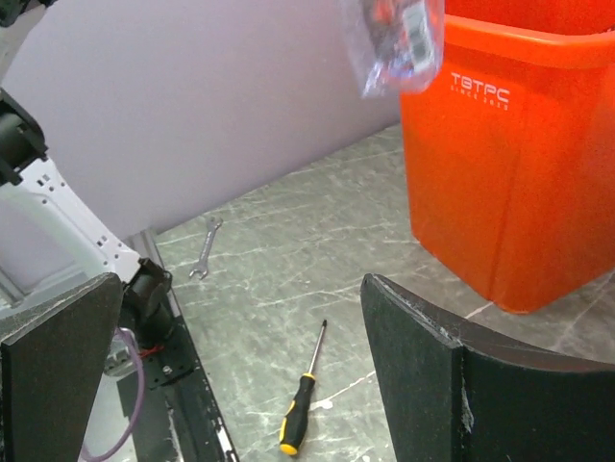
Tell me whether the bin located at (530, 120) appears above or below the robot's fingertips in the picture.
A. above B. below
A. above
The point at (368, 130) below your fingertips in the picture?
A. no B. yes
A. no
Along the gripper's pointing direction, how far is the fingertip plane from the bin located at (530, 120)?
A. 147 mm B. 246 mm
B. 246 mm
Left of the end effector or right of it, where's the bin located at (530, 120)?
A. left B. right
B. right
